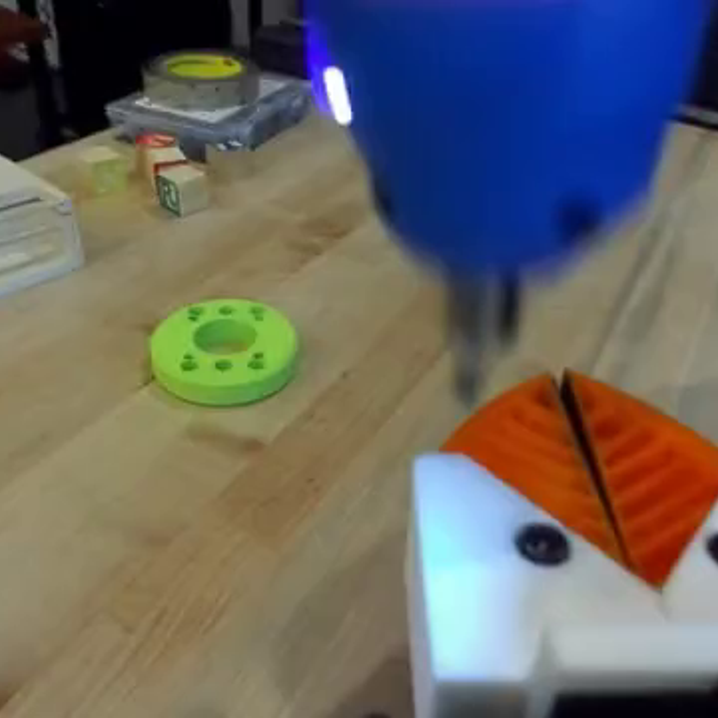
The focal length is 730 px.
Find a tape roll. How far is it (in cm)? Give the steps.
Position in the image: (194, 80)
Edge pixels: (144, 80), (258, 80)
Apparent size = 258 − 144 = 114 px
True size ≈ 10.9 cm
Distance from the camera = focal length × true size / apparent size = 730 × 10.9 / 114 = 69.8 cm
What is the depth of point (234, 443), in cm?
39.6
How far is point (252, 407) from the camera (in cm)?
42.0
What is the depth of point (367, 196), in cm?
65.8
